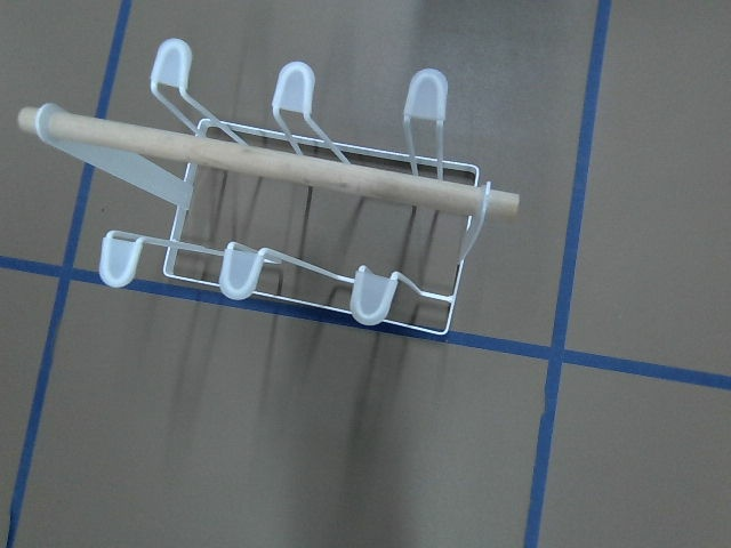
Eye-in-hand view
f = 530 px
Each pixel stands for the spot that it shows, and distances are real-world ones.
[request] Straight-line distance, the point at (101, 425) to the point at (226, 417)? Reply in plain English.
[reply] The distance is about 4.1 inches.
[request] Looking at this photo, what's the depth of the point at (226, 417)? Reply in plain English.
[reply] Roughly 16.3 inches.
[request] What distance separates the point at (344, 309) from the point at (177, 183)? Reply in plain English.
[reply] They're about 6.3 inches apart.
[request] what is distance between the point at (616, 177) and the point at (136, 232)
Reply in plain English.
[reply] Estimated: 15.1 inches.
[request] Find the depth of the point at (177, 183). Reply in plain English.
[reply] About 15.9 inches from the camera.
